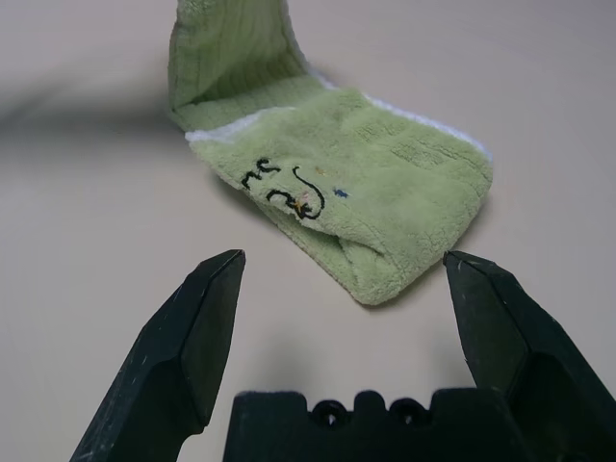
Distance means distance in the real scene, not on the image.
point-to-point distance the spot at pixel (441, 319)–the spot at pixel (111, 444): 0.16 m
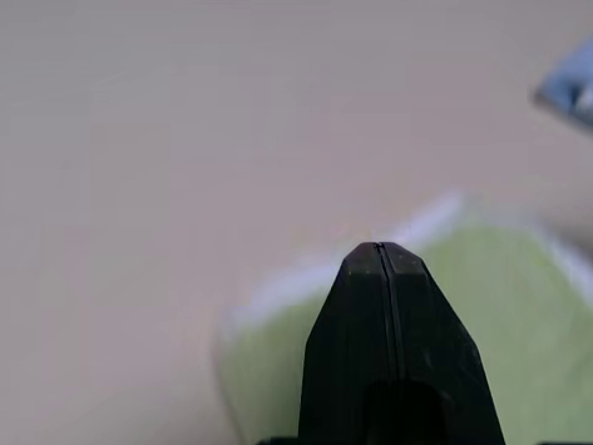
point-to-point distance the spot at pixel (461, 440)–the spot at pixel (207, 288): 0.18 m
